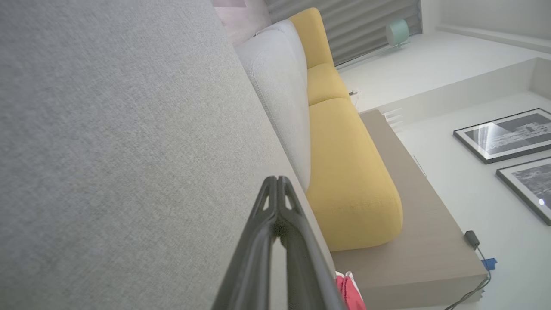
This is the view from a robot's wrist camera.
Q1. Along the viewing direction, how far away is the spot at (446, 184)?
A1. Around 132.8 cm.

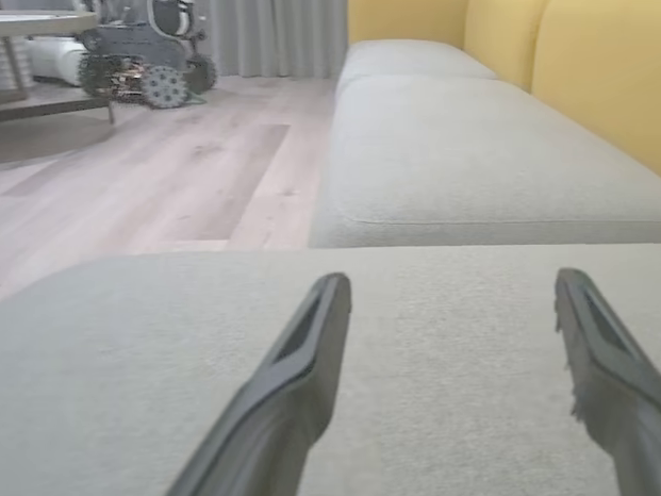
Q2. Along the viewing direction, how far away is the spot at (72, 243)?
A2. Around 142.6 cm.

